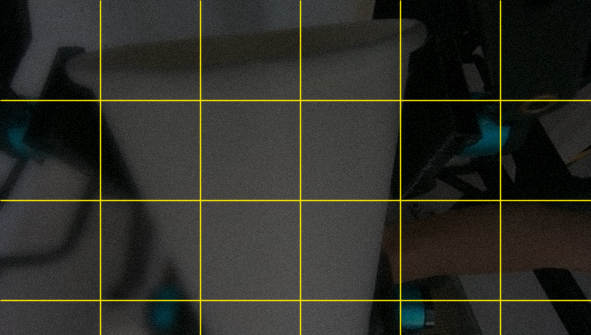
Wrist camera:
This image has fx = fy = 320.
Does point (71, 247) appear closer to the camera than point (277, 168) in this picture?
no
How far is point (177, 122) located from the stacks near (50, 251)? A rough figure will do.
Measured in 3D, the distance from point (177, 122) to the stacks near (50, 251) is 22 cm.
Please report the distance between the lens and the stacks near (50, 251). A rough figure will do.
From the look of it, the stacks near (50, 251) are 21 cm from the camera.
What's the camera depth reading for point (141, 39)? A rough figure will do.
Point (141, 39) is at a depth of 22 cm.
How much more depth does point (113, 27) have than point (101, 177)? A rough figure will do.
Relative to point (101, 177), point (113, 27) is further back by 13 cm.
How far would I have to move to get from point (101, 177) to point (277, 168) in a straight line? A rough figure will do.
In the real scene, point (101, 177) and point (277, 168) are separated by 5 cm, point to point.
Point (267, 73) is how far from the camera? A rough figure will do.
The camera sees point (267, 73) at a depth of 5 cm.
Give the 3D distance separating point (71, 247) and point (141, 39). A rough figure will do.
Straight-line distance, point (71, 247) to point (141, 39): 15 cm.
